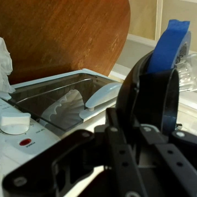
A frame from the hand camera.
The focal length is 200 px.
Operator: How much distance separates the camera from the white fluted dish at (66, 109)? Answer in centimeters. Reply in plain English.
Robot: The depth of the white fluted dish at (66, 109) is 34.3 cm.
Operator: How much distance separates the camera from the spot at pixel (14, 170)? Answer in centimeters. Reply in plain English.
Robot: The depth of the spot at pixel (14, 170) is 8.7 cm.
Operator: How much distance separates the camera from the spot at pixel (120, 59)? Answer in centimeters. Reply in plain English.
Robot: The depth of the spot at pixel (120, 59) is 259.3 cm.
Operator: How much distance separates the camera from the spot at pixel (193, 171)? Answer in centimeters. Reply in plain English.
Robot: The depth of the spot at pixel (193, 171) is 8.6 cm.
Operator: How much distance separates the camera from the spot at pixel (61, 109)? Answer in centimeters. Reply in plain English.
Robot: The depth of the spot at pixel (61, 109) is 34.2 cm.
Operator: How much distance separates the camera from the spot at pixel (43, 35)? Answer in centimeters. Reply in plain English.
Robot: The depth of the spot at pixel (43, 35) is 42.8 cm.
